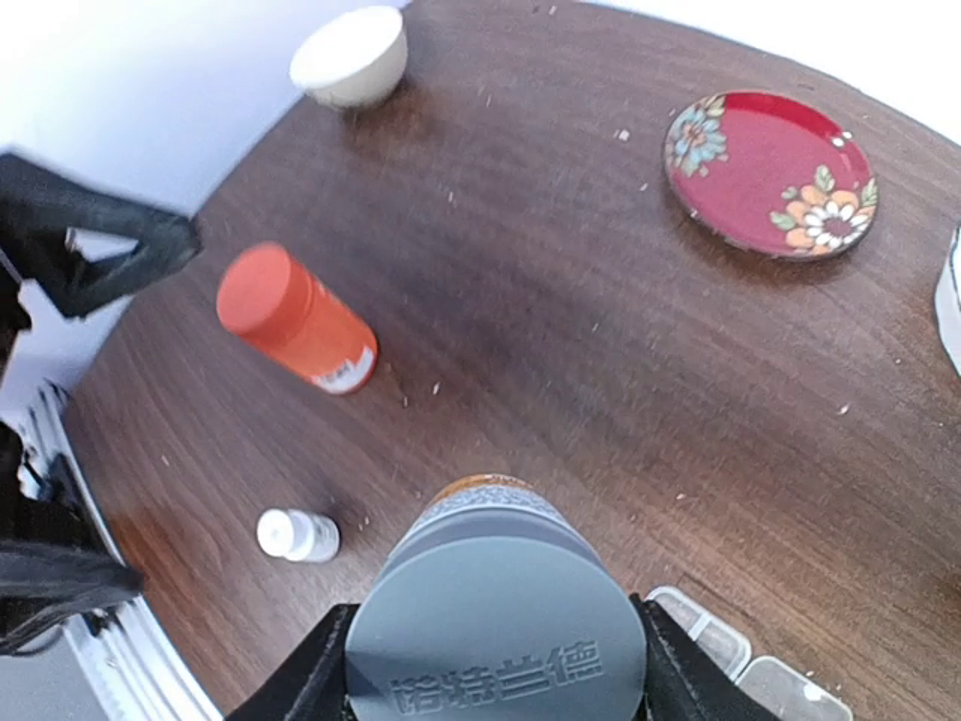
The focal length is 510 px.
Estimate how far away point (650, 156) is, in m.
0.345
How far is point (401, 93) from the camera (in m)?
0.446
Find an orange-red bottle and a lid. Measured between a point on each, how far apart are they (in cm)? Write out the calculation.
Orange-red bottle: pixel (275, 307), depth ≈ 24.0 cm
Lid: pixel (762, 168), depth ≈ 31.0 cm
Difference across the image ≈ 32.0 cm
Depth difference = 31.0 − 24.0 = 7.0 cm
Distance = √(difference across the image² + depth difference²) = √(32.0² + 7.0²) = 32.8 cm
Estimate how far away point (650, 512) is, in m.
0.259
